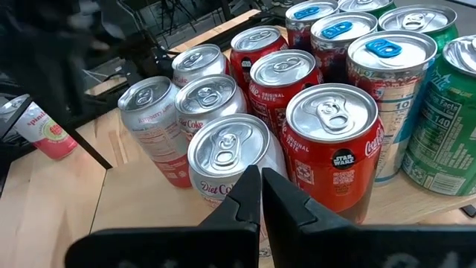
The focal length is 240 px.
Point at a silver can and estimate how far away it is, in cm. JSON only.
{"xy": [210, 99], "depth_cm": 19.4}
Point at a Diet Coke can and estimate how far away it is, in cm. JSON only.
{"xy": [37, 127], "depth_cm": 42.4}
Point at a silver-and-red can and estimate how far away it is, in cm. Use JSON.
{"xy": [285, 71], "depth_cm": 19.4}
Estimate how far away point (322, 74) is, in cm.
21.1
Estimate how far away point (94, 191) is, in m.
0.393
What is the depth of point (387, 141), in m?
0.187
